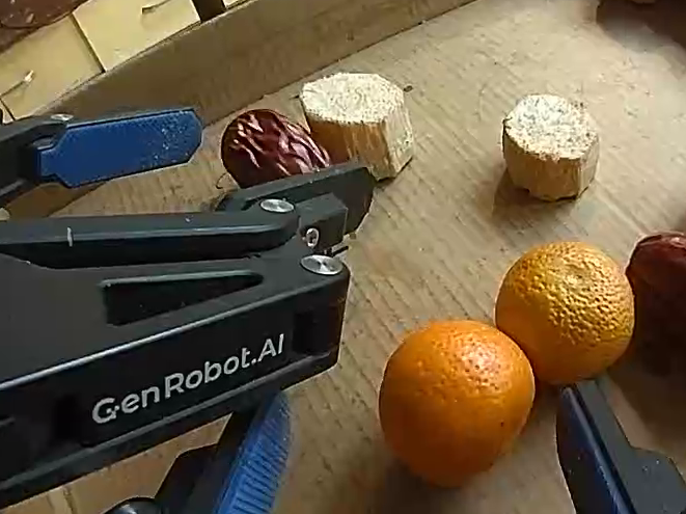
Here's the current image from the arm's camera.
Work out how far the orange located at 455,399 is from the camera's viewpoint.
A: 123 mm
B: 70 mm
A

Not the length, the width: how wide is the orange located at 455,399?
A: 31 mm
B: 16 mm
A

